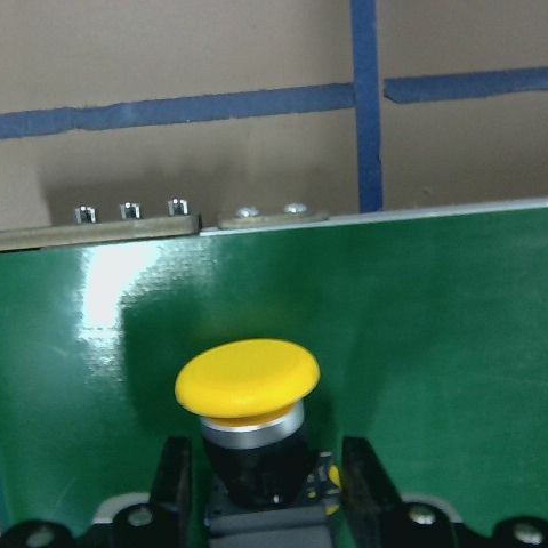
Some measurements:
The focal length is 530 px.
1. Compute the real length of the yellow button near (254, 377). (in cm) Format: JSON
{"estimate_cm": 4}
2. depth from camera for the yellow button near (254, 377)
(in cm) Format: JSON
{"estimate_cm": 15}
